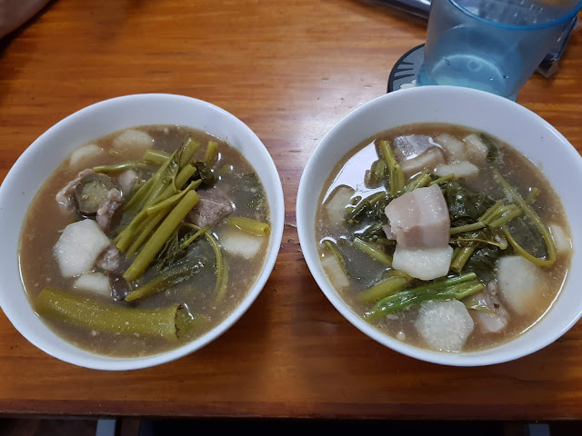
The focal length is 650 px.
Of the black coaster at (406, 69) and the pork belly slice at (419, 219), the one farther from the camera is the black coaster.
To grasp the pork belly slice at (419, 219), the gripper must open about 3.5 cm.
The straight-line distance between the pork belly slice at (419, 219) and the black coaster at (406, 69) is 16.3 cm.
